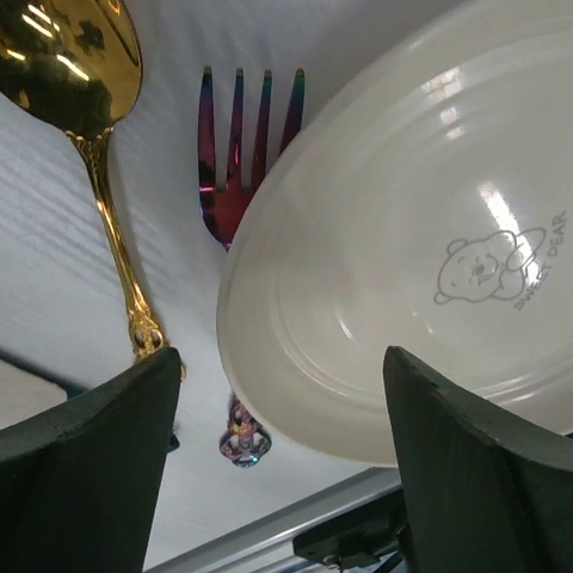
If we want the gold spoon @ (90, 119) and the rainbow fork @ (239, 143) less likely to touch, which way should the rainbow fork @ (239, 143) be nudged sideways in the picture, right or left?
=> Right.
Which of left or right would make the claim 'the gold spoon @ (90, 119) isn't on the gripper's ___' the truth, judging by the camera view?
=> Right.
